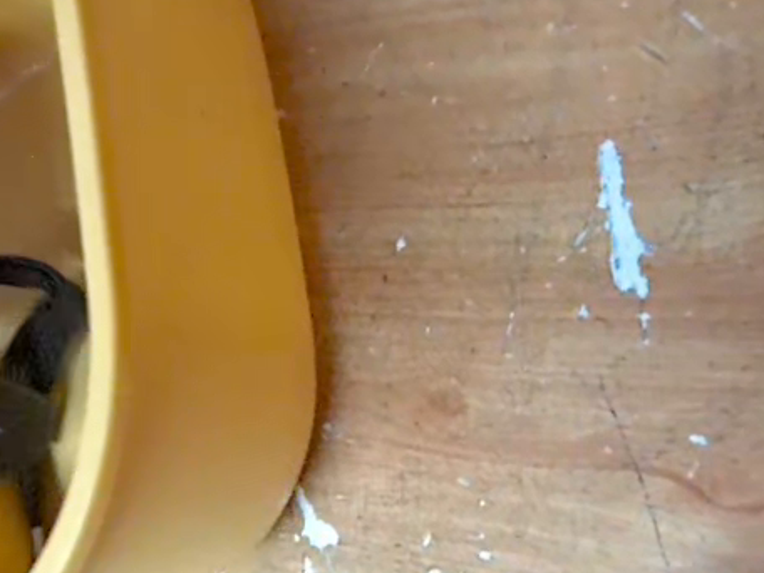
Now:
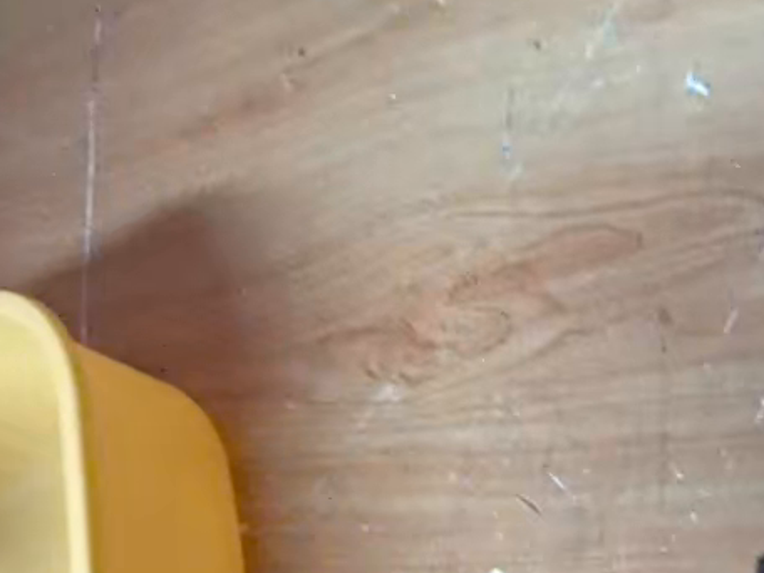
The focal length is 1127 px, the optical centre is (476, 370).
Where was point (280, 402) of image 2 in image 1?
out of view
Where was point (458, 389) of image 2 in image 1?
out of view
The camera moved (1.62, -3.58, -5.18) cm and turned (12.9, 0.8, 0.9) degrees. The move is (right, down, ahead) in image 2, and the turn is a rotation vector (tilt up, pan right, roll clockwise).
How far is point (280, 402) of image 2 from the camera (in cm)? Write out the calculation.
Same point in image 1: out of view, so can't triangulate
Depth by eye ≈ 31.3 cm
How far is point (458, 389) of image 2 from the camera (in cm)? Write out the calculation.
Same point in image 1: out of view, so can't triangulate
Depth by eye ≈ 27.9 cm
